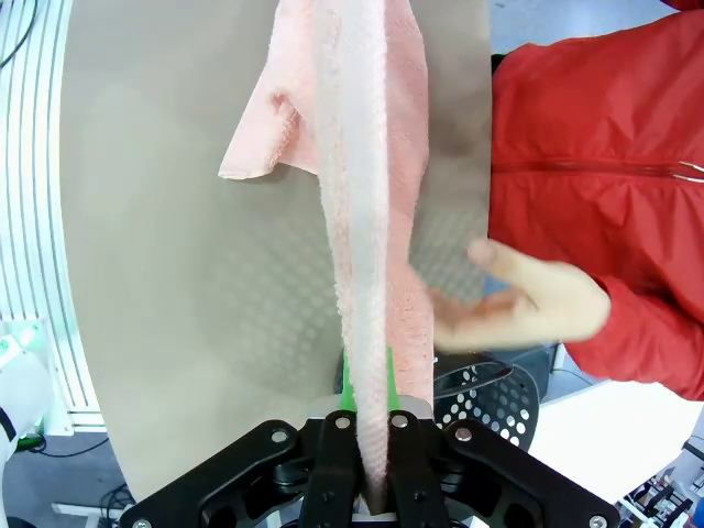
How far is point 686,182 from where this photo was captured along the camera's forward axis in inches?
10.85

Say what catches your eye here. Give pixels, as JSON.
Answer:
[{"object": "towel", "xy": [369, 220]}]

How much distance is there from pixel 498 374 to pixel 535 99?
357 millimetres

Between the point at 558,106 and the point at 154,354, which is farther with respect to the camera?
the point at 154,354

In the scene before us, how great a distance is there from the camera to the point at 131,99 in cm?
40.1

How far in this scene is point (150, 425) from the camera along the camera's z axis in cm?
50.2

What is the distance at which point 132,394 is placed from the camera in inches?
19.11

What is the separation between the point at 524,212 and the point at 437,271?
0.152 metres

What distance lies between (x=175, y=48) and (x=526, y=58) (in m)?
0.493

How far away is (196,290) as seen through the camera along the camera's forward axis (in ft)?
1.578

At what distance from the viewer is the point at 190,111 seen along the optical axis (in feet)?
1.402

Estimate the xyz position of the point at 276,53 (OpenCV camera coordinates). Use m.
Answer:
(-0.085, -0.240, 0.387)

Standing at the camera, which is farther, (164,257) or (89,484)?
(89,484)

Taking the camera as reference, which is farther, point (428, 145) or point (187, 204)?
point (428, 145)

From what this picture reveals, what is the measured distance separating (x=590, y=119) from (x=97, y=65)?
59.6 centimetres

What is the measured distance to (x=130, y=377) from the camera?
47.9 centimetres

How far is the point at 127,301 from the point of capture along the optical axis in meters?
0.457

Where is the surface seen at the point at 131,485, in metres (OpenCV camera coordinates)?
(-0.366, 0.353, 0.514)
